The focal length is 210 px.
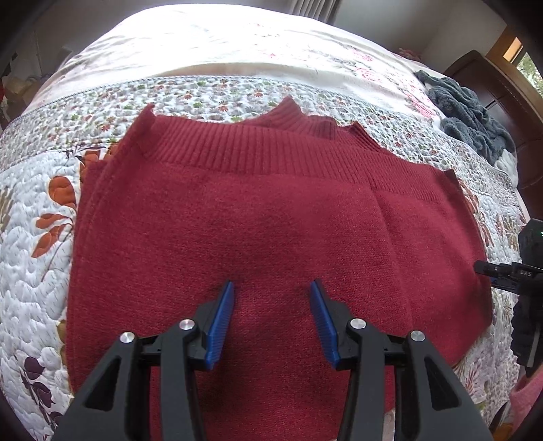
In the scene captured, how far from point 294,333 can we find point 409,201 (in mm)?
196

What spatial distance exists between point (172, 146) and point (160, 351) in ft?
0.531

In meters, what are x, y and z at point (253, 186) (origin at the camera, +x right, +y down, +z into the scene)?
(-0.015, -0.035, 0.163)

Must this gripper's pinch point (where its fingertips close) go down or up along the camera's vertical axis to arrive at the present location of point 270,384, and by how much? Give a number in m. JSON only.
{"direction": "down", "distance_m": 0.052}

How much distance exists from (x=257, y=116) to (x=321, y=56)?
0.409m

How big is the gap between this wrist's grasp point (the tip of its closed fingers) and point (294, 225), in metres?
0.045

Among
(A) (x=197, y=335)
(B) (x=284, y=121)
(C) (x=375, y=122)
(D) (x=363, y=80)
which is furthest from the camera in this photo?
(D) (x=363, y=80)

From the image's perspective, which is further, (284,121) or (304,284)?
(284,121)

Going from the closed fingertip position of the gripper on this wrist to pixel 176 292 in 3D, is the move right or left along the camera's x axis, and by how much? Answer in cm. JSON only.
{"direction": "left", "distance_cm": 5.6}

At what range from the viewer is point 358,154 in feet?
0.712

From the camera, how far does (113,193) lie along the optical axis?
11.8 cm

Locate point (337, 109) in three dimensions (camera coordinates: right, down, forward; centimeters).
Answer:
(10.8, -19.6, 28.4)

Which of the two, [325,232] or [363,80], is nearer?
[325,232]

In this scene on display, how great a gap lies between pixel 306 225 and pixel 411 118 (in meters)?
0.438

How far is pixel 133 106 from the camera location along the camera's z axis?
19.5cm

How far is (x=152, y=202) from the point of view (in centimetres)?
13.2

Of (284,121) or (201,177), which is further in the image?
(284,121)

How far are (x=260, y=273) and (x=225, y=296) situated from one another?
33mm

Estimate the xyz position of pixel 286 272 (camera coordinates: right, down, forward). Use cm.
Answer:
(1.0, 2.7, 13.1)

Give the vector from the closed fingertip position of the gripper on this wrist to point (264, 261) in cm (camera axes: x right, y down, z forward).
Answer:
(-0.4, -1.5, 0.1)

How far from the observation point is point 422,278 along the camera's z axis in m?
0.152

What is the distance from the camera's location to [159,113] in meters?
0.200

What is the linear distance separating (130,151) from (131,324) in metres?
0.131

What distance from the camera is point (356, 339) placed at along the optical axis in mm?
69

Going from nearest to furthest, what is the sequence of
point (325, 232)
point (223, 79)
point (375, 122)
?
1. point (325, 232)
2. point (223, 79)
3. point (375, 122)

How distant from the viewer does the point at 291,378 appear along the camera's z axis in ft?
0.323

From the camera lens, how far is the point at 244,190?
160 millimetres
